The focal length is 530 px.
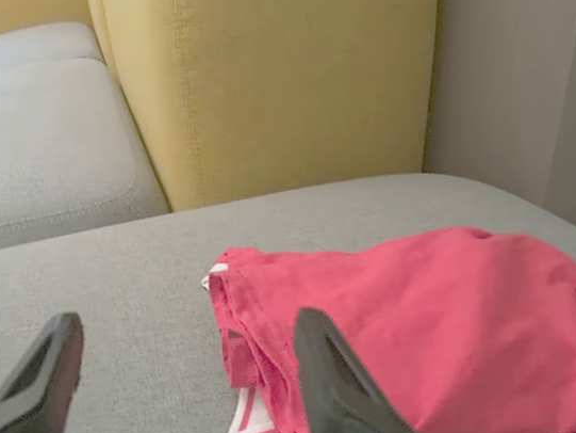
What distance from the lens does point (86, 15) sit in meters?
2.596

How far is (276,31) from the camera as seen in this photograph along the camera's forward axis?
0.562 metres

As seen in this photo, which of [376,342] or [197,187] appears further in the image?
[197,187]

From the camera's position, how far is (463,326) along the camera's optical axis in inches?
10.33

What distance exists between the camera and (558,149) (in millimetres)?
553

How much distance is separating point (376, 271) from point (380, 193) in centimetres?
20.9

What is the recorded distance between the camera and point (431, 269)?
31.4 centimetres

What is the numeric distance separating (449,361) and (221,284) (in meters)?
0.138

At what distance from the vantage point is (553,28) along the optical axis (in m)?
0.529

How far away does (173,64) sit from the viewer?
1.871 ft

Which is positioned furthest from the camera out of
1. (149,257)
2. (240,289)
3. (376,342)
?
(149,257)

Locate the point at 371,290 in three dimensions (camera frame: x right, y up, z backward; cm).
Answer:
(4.4, -4.1, -29.7)

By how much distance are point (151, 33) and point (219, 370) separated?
1.423ft

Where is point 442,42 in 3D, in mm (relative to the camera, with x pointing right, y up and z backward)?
(167, 192, -657)

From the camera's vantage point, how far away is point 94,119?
889 mm

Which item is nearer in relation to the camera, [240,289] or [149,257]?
[240,289]

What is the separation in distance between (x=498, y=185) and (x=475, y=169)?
37mm

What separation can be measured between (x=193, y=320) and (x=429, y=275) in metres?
0.139

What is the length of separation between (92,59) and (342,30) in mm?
1162

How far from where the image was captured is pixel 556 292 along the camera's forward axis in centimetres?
30.2

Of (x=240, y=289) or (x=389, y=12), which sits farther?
(x=389, y=12)

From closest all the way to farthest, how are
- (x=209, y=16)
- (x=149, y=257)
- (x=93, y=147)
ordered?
(x=149, y=257) → (x=209, y=16) → (x=93, y=147)

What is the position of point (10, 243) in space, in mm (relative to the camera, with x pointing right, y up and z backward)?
(-338, -29, -593)
